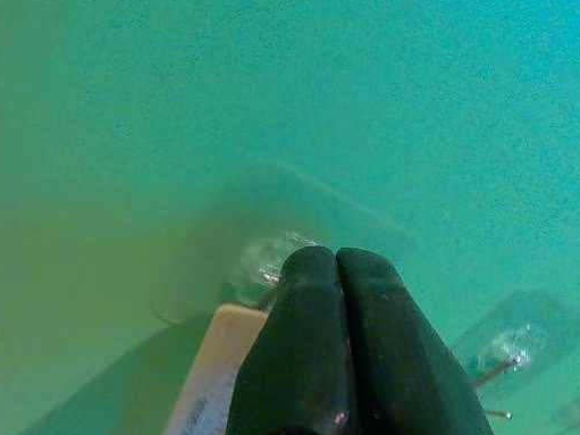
**Question:** Depth ordering question: point (59, 160) in front of point (419, 318) relative to the camera?
**Answer:** No.

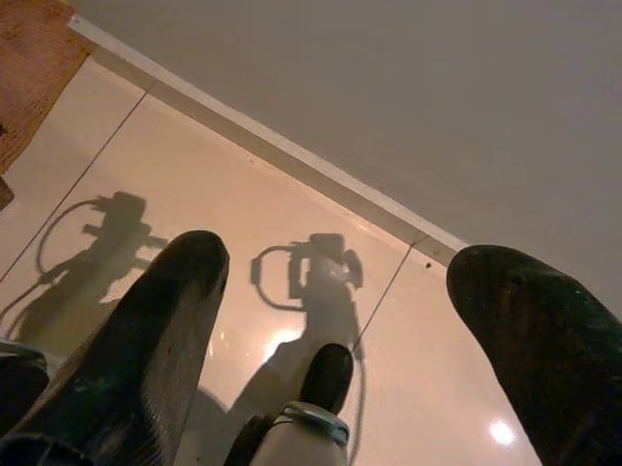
**Question:** Depth ordering question: point (59, 260) in front of point (318, 56) relative to the camera?
**Answer:** No.

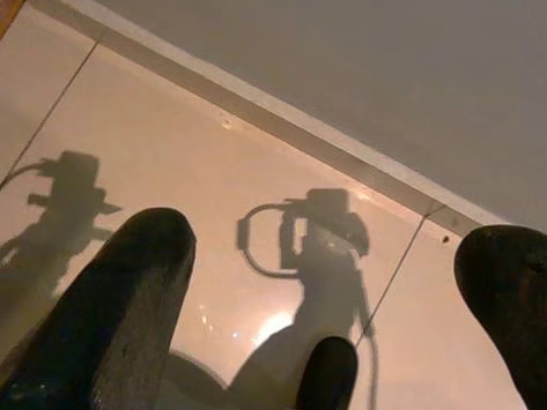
**Question:** Depth ordering question: point (374, 305) in front of point (522, 185) relative to the camera?
**Answer:** No.

